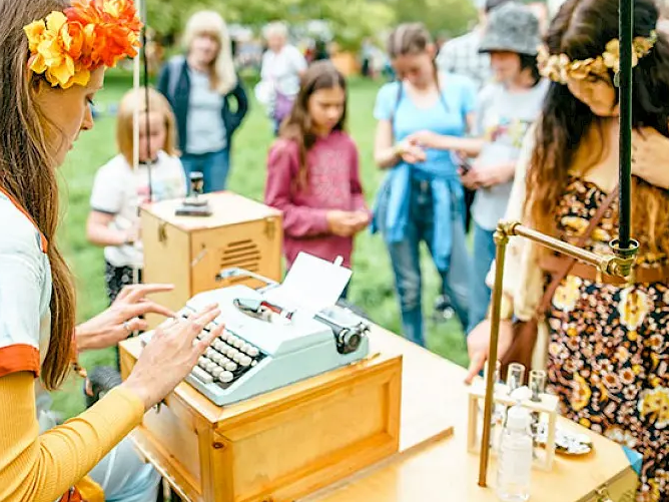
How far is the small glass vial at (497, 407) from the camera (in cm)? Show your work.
Edges: (498, 375), (489, 453)
Real size ≈ 18.5 cm
Size in the image = √((498 − 489)² + (453 − 375)²) = 79 px
Focal length ≈ 630 px
Distance from the camera = focal length × real size / size in the image = 630 × 18.5 / 79 = 147.5 cm
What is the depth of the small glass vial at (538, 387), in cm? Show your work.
Edges: (538, 370), (536, 401)
Real size ≈ 6.8 cm
Size in the image = √((538 − 536)² + (401 − 370)²) = 31 px
Distance from the camera = focal length × real size / size in the image = 630 × 6.8 / 31 = 138.2 cm
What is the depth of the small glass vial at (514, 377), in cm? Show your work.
Edges: (512, 362), (508, 394)
Real size ≈ 7.1 cm
Size in the image = √((512 − 508)² + (394 − 362)²) = 32 px
Distance from the camera = focal length × real size / size in the image = 630 × 7.1 / 32 = 139.8 cm
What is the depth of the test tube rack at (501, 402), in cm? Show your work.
Edges: (466, 412), (554, 433)
Real size ≈ 20.2 cm
Size in the image = √((554 − 466)² + (433 − 412)²) = 90 px
Distance from the camera = focal length × real size / size in the image = 630 × 20.2 / 90 = 141.4 cm
